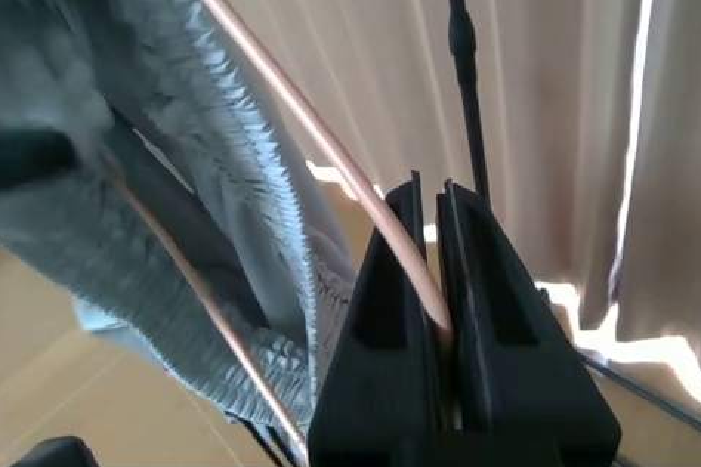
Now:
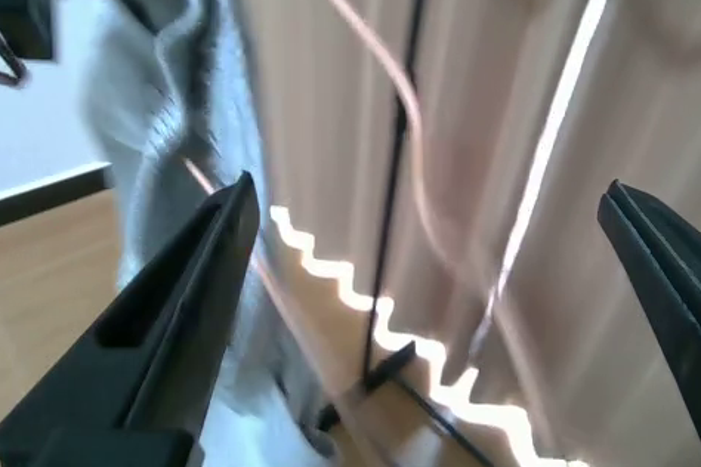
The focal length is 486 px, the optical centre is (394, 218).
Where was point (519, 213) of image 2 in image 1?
[630, 133]
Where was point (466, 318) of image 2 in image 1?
[596, 256]
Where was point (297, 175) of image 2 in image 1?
[378, 154]
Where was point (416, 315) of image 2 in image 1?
[540, 260]
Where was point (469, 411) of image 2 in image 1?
[620, 351]
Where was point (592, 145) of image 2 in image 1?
out of view
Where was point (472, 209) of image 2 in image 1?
[571, 140]
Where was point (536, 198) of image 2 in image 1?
[645, 109]
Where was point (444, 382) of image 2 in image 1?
[585, 325]
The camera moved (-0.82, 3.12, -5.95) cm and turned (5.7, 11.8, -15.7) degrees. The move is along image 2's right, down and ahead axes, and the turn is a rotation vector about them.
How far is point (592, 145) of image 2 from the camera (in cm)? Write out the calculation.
Same point in image 1: out of view, so can't triangulate
Depth by eye ≈ 69.8 cm
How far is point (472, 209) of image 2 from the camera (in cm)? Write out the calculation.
Same point in image 1: (571, 140)
Lens distortion: small
Without the rotation = (571, 140) rotated by (-5.7, -11.8, 15.7) degrees = (471, 226)
Shift in y = 226 − 209 = 17 px
Pixels from centre = 226 − 218 = 8 px
Depth = (focal length × move down − pixels from centre × move ahead) ÷ shift = (486 × 3.12 − 8 × (-5.95)) ÷ 17 = (1516.32 − (-47.6)) ÷ 17 = 1563.92 ÷ 17 = 92.0 cm
